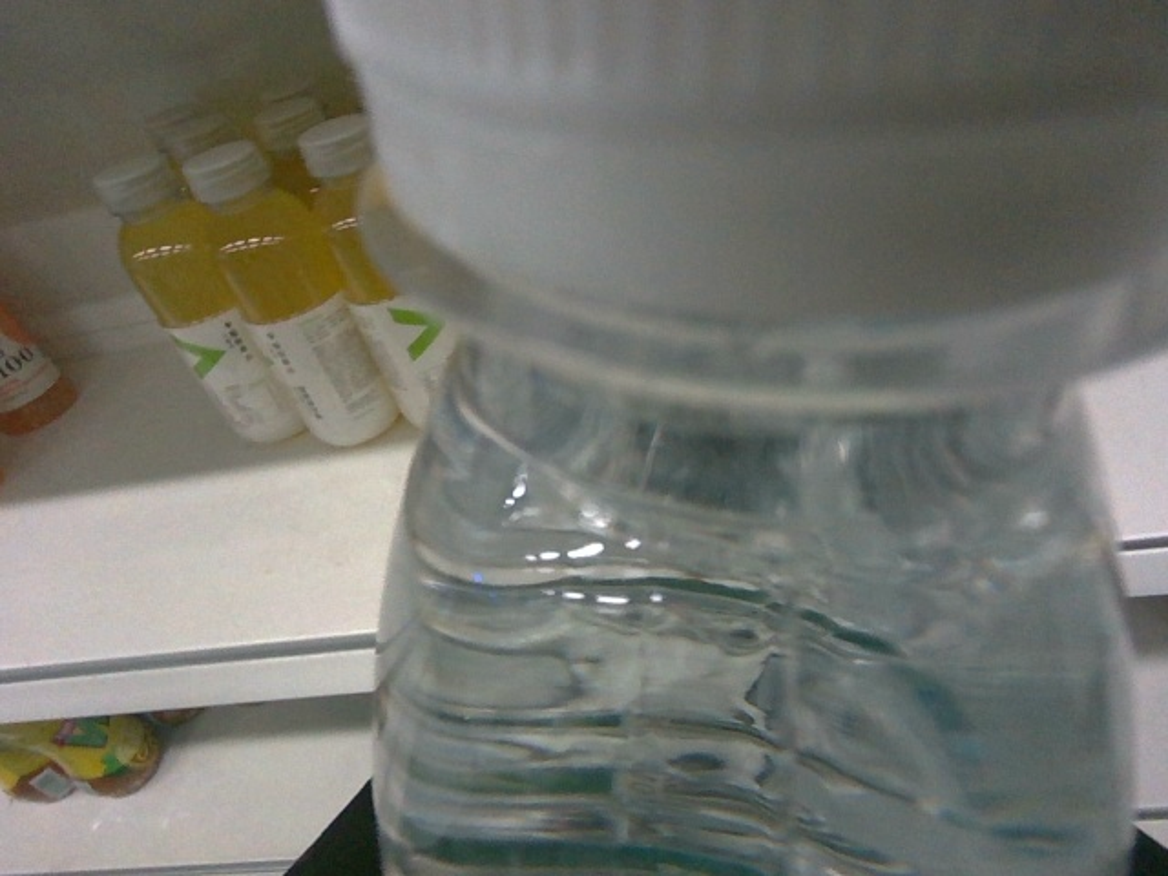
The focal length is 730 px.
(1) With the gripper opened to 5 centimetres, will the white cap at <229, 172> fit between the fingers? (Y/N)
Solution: Y
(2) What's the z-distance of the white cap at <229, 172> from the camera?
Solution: approximately 36.9 centimetres
